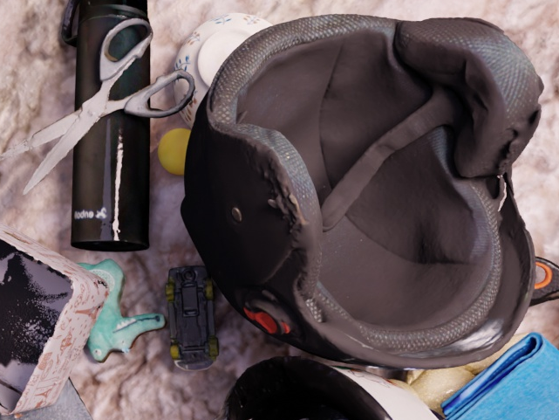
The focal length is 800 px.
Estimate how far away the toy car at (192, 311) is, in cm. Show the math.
Edges: (188, 265), (195, 370)
Actual size ≈ 9.0 cm
Size in the image = √((195 − 188)² + (370 − 265)²) = 105 px
Distance from the camera = focal length × actual size ÷ size in the image = 800 × 9.0 ÷ 105 = 68.6 cm
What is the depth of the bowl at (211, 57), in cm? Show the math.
Edges: (263, 18), (182, 118)
Actual size ≈ 11.0 cm
Size in the image = √((263 − 182)² + (118 − 18)²) = 129 px
Distance from the camera = focal length × actual size ÷ size in the image = 800 × 11.0 ÷ 129 = 68.2 cm
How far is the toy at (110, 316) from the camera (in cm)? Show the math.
Edges: (103, 260), (102, 362)
Actual size ≈ 9.0 cm
Size in the image = √((103 − 102)² + (362 − 260)²) = 102 px
Distance from the camera = focal length × actual size ÷ size in the image = 800 × 9.0 ÷ 102 = 70.6 cm
